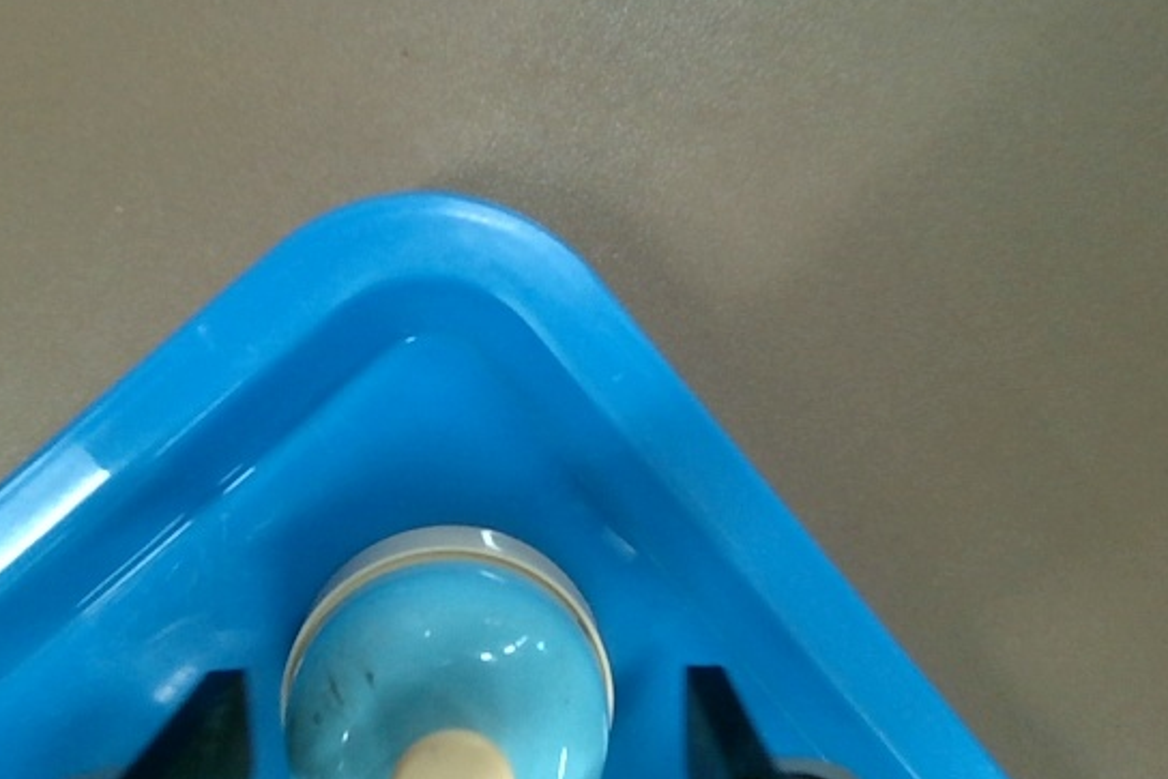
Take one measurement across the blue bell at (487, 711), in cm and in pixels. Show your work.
Actual size ≈ 5.9 cm
Edges: (282, 711), (612, 711)
Size in pixels = 612 − 282 = 330 px
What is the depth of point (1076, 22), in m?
0.170
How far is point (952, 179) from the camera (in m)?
0.171
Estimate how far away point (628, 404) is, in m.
0.139
